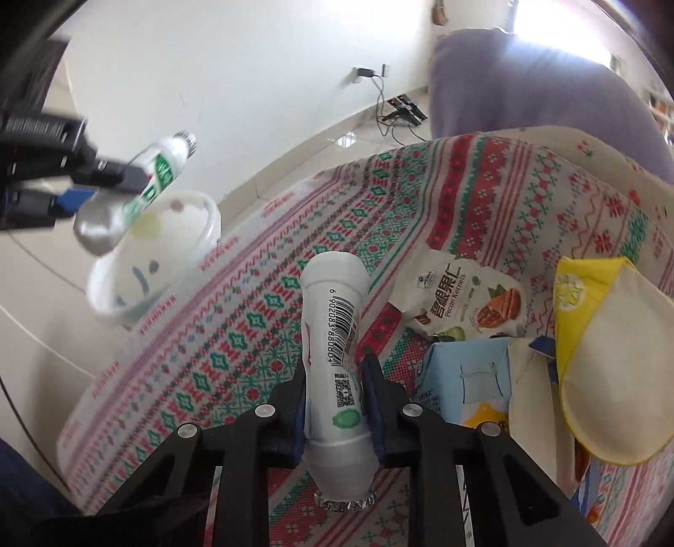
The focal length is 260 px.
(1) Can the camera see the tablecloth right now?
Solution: Yes
